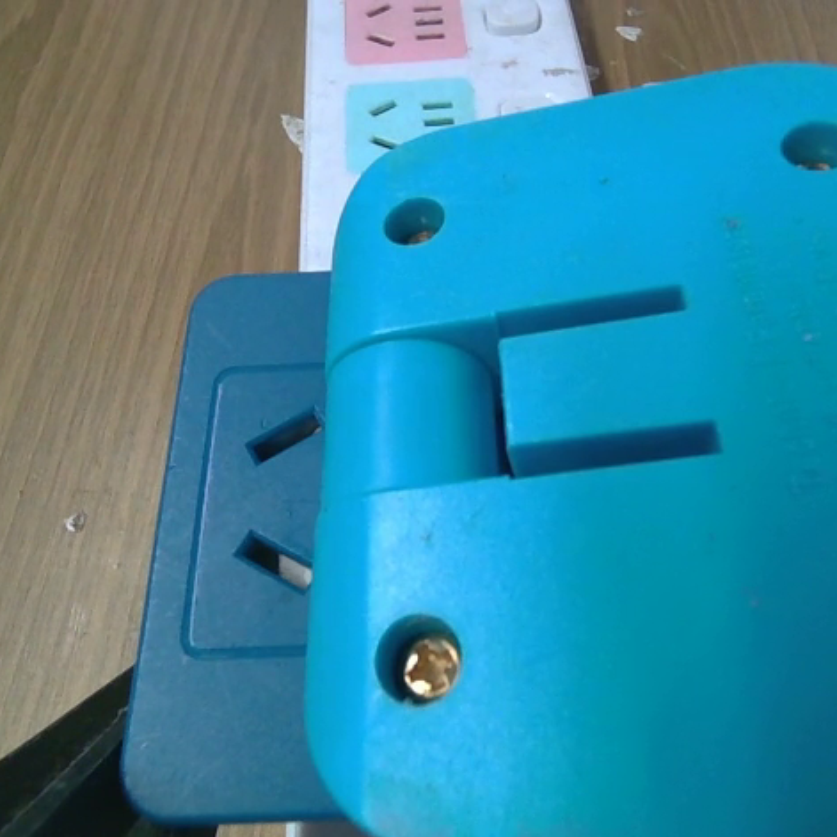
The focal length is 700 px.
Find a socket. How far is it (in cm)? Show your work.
Position in the image: (384, 31)
Endpoints: (345, 31), (464, 31)
Span in the image = 464 - 345 = 119 px
Actual span: about 3.3 cm
Distance from the camera = focal length * actual span / span in the image = 700 * 3.3 / 119 = 19.4 cm
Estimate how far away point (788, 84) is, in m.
0.061
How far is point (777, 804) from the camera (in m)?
0.039
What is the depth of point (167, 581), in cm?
6.6
